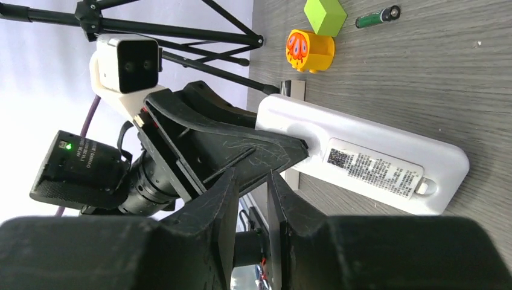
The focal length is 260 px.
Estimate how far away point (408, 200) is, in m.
0.159
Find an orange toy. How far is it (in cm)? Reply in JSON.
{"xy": [310, 48], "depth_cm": 27.4}
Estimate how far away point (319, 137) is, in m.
0.170
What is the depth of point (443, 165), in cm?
14.8
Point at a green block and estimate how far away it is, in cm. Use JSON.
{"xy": [326, 25], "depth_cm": 26.5}
